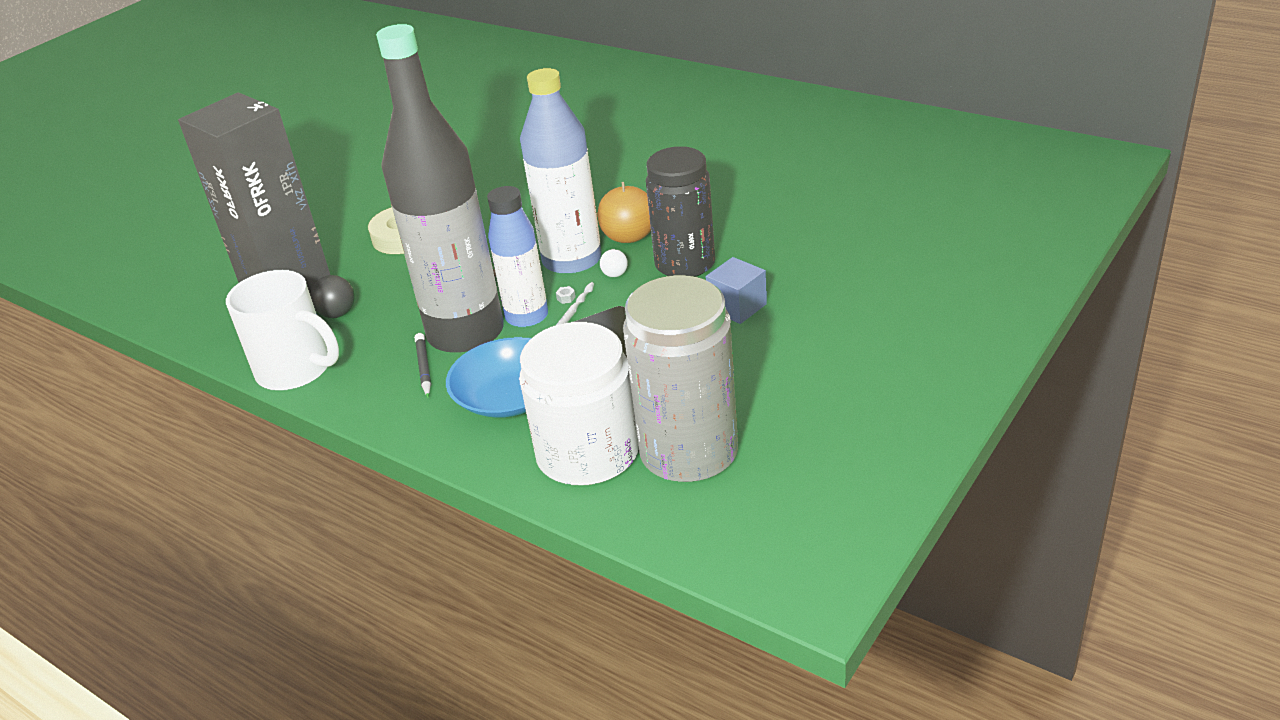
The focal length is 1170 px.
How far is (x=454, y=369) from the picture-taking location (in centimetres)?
104.4

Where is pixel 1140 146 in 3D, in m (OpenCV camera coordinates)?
(0.549, -0.234, 1.283)

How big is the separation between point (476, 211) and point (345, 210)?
358 mm

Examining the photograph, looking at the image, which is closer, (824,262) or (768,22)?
(824,262)

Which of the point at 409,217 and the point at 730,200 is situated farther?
the point at 730,200

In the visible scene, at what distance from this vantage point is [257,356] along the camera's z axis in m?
1.066

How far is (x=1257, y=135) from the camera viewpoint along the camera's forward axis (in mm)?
3087

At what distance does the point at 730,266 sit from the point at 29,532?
184.6 cm

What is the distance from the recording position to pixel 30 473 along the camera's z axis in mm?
2482

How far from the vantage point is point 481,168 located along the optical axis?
1.392 meters

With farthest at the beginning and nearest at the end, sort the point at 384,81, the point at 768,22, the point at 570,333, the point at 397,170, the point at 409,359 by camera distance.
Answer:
the point at 384,81 > the point at 768,22 > the point at 409,359 > the point at 397,170 > the point at 570,333

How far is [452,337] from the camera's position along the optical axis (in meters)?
1.095

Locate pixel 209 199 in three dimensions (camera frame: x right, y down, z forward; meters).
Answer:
(-0.415, -0.155, 1.129)

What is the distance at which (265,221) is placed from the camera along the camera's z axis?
1.110 metres

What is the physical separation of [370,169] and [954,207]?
2.256ft

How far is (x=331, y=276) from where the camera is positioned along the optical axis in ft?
3.789

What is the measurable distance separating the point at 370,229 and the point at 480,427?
0.355 m
